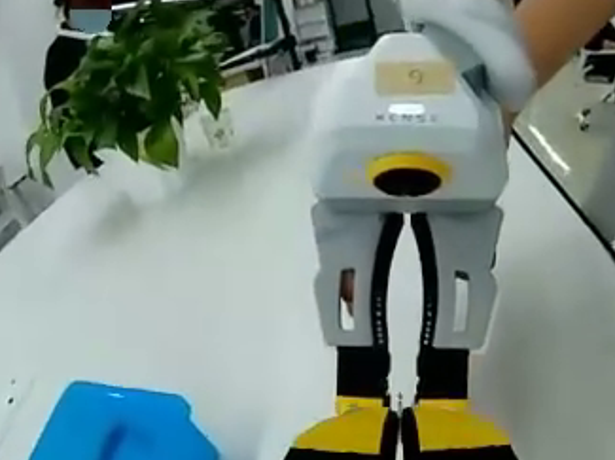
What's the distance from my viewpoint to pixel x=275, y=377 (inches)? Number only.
10.7
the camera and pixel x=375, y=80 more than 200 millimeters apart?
no
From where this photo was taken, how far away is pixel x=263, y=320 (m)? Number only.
0.331
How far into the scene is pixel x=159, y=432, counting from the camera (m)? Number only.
0.238
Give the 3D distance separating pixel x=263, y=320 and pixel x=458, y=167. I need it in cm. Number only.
24.7
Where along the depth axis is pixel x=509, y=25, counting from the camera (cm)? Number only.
11.2
